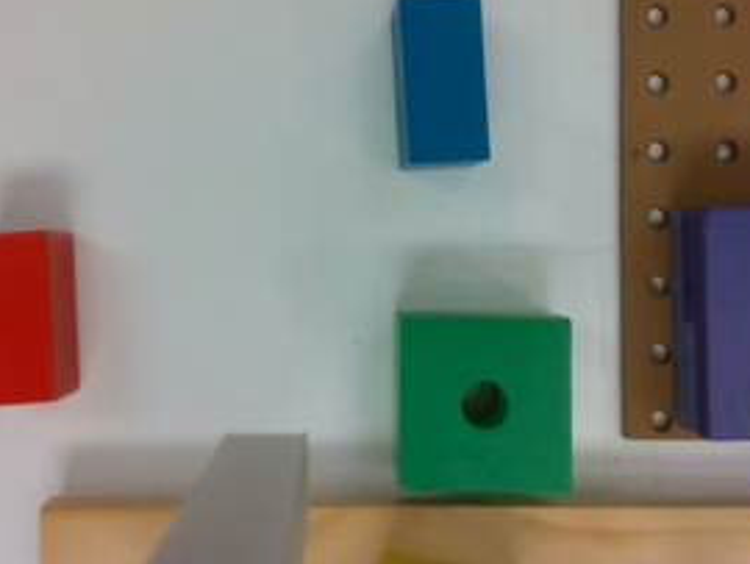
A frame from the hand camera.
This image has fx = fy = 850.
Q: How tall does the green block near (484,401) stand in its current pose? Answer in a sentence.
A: It's 3.0 cm tall.
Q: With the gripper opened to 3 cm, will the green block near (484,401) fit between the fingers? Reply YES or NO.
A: NO
